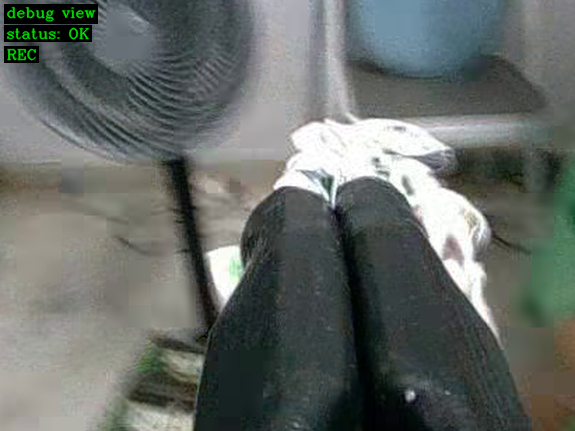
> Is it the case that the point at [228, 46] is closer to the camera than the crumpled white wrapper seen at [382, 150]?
Nope
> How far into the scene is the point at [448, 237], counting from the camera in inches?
4.4
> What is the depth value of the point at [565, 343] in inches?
25.0
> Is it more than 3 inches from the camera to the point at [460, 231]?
Yep
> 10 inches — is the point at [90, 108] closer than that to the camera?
Nope
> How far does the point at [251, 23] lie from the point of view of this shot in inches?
21.4
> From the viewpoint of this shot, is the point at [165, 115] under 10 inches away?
Nope
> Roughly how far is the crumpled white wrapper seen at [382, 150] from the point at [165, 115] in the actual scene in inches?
19.5
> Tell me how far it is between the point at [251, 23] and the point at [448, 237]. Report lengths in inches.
18.8
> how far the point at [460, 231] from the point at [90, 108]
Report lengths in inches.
21.0
